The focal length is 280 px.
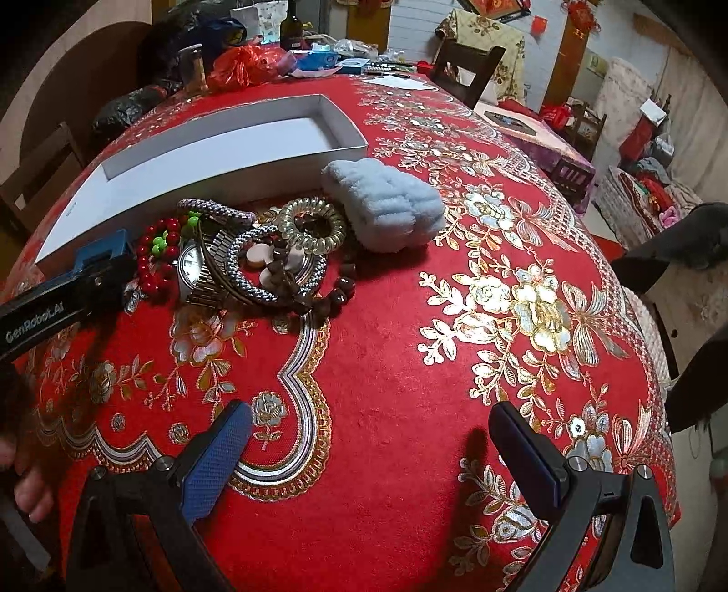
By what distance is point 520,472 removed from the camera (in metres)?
0.08

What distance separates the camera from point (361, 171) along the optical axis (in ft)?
0.50

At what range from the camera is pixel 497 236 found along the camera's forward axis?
0.19 meters

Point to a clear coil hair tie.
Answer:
(314, 223)

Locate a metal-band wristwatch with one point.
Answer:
[193, 264]

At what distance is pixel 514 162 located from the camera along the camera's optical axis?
10.86 inches

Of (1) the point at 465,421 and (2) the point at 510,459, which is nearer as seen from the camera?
(2) the point at 510,459

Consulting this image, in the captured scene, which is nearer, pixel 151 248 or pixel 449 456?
pixel 449 456

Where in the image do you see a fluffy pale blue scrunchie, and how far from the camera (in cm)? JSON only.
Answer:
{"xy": [386, 209], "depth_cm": 13.8}

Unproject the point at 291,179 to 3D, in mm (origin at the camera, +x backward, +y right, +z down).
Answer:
(-183, -55, -107)

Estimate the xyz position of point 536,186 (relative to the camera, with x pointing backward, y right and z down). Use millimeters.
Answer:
(-246, 192, -154)

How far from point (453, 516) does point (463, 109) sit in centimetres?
59.8

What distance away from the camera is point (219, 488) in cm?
7.4

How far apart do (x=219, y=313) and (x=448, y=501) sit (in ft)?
0.48

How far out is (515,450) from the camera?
0.272ft

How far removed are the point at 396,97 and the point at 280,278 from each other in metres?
0.48

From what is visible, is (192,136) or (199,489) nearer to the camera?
(199,489)

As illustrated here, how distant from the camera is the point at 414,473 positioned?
4.15 inches

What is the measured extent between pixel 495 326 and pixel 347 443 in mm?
100

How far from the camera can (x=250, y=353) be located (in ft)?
0.42
